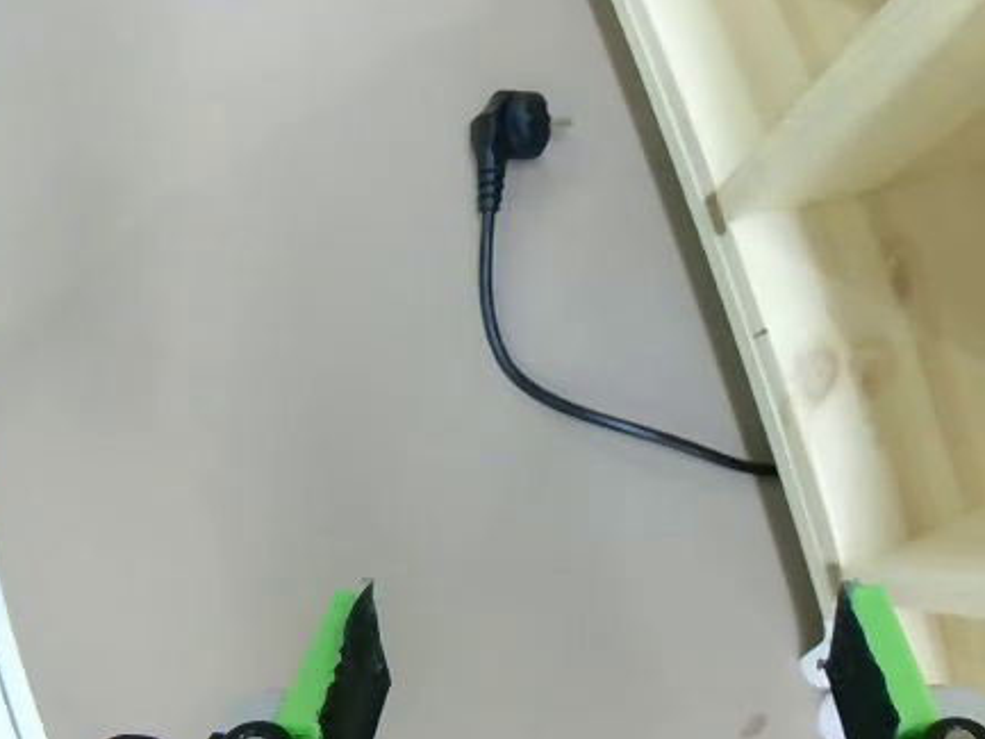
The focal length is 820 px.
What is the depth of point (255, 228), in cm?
39.6
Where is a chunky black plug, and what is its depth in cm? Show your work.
Position in the image: (510, 130)
Opposite edges: (474, 152), (542, 152)
Size in pixels = 542 - 474 = 68 px
True size ≈ 3.6 cm
Depth = focal length × true size / size in pixels = 820 × 3.6 / 68 = 43.4 cm
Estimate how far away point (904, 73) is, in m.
0.242
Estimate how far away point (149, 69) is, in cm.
39.7
